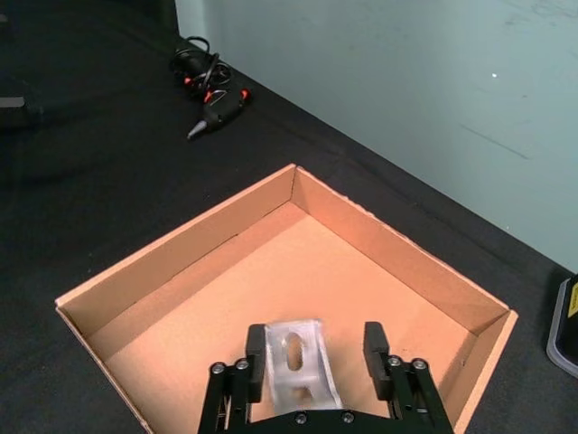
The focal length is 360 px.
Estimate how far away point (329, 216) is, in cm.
30.7
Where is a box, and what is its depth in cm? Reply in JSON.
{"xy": [287, 250], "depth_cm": 29.0}
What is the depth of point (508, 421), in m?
0.22
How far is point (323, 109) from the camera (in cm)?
80.5
